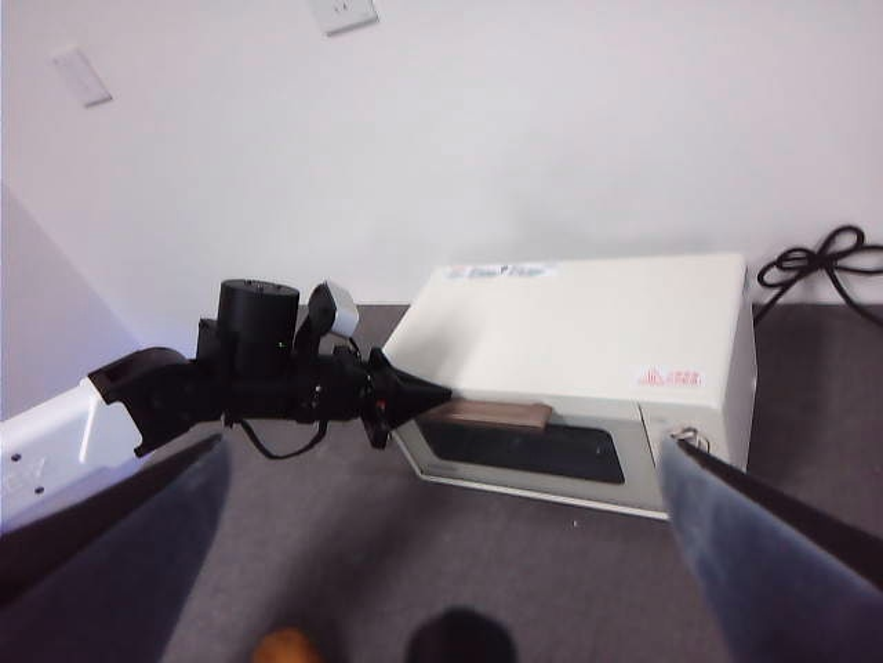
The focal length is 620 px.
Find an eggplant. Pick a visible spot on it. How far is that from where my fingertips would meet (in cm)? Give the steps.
Where the fingertips would meet: at (452, 449), depth ≈ 13.4 cm
Eggplant: at (462, 640), depth ≈ 62.1 cm
Ahead = object depth − fingertip depth = 62.1 − 13.4 = 48.7 cm
Right of the fingertips ≈ 1.0 cm
Down from the fingertips ≈ 28.3 cm
Straight-line distance = √(ahead² + right² + down²) = √(48.7² + 1.0² + 28.3²) = 56.3 cm
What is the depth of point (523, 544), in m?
0.680
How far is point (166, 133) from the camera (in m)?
1.089
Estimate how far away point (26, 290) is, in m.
1.438
